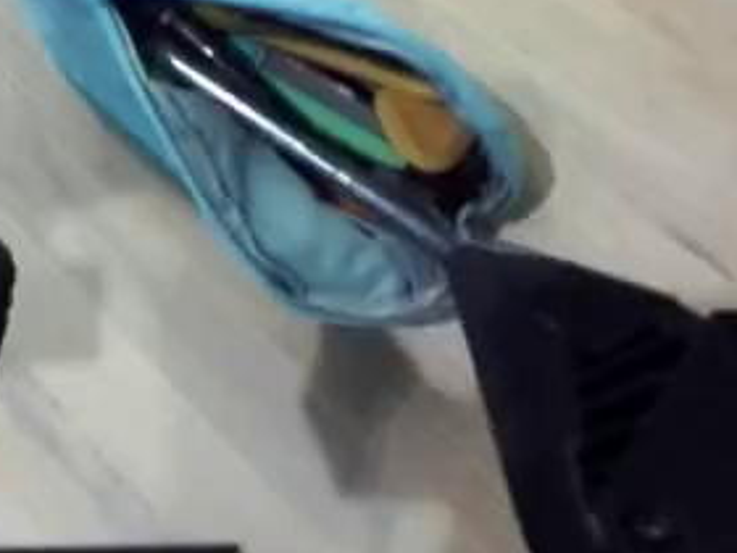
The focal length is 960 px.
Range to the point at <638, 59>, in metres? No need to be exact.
Estimated at 0.38 m.

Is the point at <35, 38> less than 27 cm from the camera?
no

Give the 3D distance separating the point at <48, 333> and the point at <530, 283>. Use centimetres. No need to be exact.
Just about 34 cm.

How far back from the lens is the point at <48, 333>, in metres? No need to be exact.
Close to 0.44 m.

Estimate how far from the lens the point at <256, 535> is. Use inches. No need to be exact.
Depth: 16 in.

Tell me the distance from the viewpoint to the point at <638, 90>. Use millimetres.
It's roughly 383 mm from the lens.

